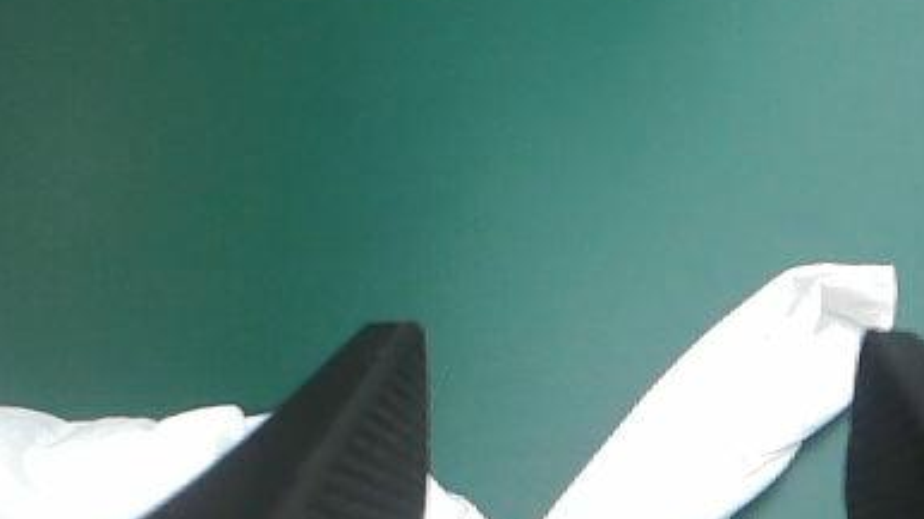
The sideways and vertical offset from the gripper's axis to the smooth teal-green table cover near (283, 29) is 15.0cm left and 7.9cm down.
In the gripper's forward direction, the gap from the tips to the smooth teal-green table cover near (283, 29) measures 38.5cm.
